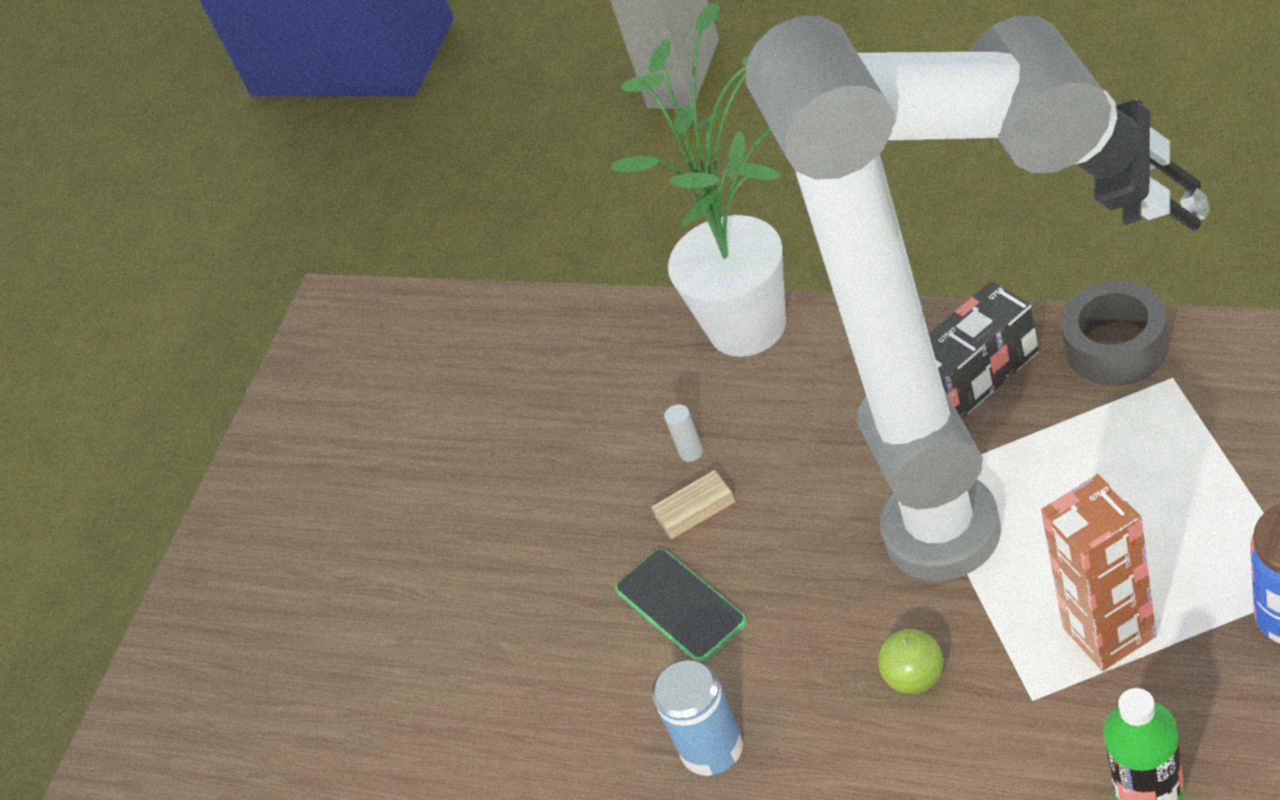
### Who is nearer to the camera, the box at 1100,571 or the phone at 681,605?
A) the phone B) the box
B)

### Please identify which of the spot at 857,178 and the spot at 716,649 is nearest the camera.
A) the spot at 857,178 B) the spot at 716,649
A)

### Now determine: the spot at 883,559 or the spot at 269,162, which is farther from the camera?
A) the spot at 883,559 B) the spot at 269,162
B)

### I need to know which is nearer the camera, the spot at 1273,555 or the spot at 246,94.
A) the spot at 246,94 B) the spot at 1273,555
B)

### Depth to the spot at 741,206, please.
A) 3.55 m B) 6.41 m
A)

